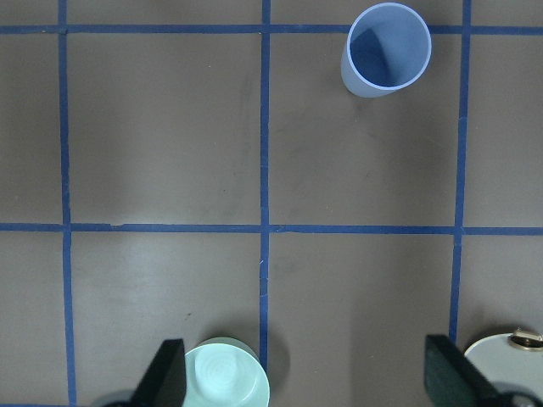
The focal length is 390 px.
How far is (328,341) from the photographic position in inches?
19.60

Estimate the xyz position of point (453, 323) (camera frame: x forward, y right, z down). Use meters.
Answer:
(0.494, 0.227, 0.149)

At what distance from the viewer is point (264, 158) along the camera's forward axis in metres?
0.48

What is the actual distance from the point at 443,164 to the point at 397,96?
10.0 centimetres

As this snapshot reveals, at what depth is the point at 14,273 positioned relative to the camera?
492 mm

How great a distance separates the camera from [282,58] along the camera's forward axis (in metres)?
0.47

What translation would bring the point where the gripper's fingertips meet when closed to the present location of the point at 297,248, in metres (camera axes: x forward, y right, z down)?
(0.327, 0.018, -0.003)

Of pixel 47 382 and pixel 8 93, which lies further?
pixel 47 382

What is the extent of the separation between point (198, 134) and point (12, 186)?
23.9 centimetres

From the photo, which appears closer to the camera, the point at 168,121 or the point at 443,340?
the point at 443,340

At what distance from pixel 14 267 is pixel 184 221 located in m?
0.22

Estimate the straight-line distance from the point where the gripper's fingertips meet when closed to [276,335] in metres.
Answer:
0.35

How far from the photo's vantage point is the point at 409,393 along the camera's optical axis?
19.81 inches

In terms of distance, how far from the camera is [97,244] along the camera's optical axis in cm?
48.9

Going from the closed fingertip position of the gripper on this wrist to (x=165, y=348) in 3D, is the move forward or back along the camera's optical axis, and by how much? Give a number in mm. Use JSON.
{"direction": "back", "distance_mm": 23}

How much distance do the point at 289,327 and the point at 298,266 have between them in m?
0.08

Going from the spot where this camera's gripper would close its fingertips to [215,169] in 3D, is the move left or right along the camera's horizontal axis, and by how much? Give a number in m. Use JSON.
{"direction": "left", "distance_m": 0.082}

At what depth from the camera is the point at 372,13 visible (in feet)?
1.22

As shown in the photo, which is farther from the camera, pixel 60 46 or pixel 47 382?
pixel 47 382

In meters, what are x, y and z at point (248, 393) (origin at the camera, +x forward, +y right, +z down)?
(0.496, -0.031, 0.238)

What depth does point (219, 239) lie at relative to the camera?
487 millimetres

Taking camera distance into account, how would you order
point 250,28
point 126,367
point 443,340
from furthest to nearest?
point 126,367, point 250,28, point 443,340

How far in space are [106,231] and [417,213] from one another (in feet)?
1.26

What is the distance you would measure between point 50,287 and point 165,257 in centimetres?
15.0

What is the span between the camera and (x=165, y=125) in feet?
1.56

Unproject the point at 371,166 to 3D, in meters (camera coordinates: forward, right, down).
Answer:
(0.477, 0.119, -0.046)

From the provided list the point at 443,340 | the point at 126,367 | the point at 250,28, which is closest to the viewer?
the point at 443,340
